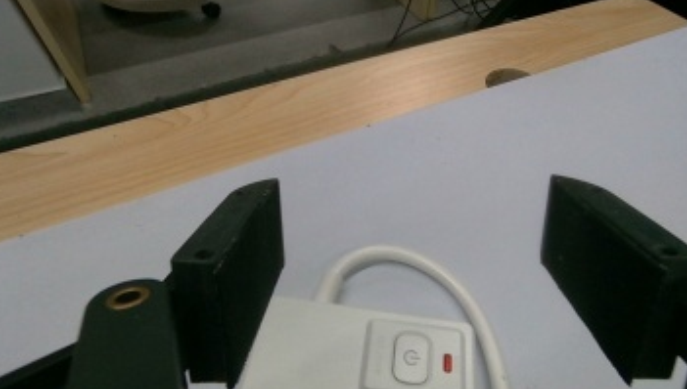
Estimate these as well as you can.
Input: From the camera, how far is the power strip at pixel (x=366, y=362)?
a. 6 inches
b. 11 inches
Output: a. 6 inches
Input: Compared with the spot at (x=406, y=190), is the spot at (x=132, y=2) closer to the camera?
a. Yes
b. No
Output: b. No
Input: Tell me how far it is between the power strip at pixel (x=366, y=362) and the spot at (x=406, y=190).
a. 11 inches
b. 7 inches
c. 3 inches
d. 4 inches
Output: d. 4 inches
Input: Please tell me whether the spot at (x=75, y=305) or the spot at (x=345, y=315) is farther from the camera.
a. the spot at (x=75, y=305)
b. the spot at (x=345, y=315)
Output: a. the spot at (x=75, y=305)
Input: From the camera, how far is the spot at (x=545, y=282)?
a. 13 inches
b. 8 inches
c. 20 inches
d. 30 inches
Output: b. 8 inches
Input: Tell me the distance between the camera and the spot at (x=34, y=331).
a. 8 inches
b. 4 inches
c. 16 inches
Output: a. 8 inches
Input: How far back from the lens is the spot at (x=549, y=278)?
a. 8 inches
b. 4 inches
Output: a. 8 inches
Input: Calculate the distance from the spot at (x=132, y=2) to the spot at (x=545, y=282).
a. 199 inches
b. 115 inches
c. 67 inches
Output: c. 67 inches
